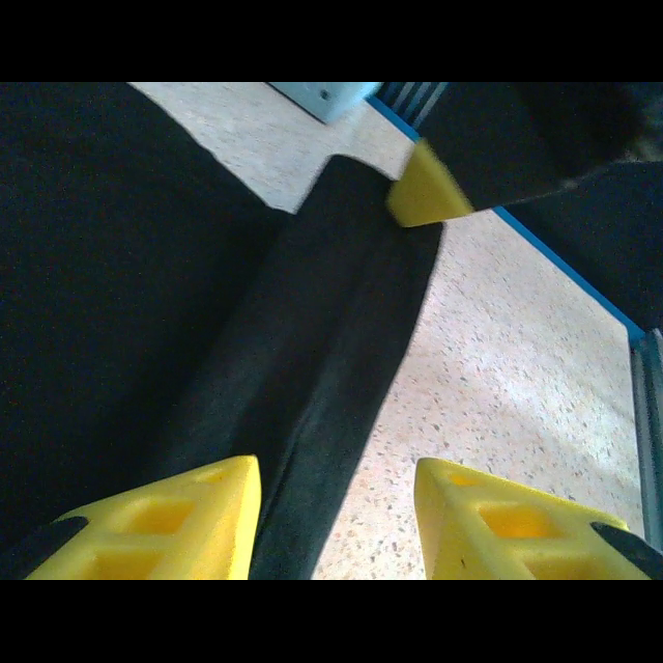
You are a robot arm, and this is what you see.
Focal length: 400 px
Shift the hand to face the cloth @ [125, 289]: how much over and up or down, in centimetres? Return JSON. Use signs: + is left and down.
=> {"left_cm": 9.4, "down_cm": -0.8}
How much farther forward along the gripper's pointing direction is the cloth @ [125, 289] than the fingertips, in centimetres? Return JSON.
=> {"value_cm": 9.7}
